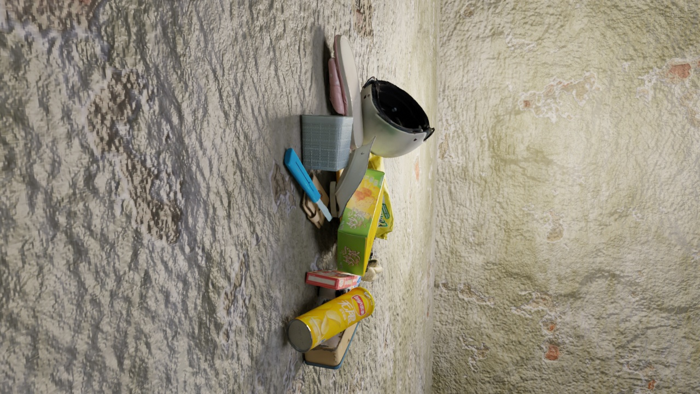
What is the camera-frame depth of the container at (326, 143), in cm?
104.3
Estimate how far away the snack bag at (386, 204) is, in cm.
143.4
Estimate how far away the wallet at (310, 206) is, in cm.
108.8
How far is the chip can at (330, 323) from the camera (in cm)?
105.2
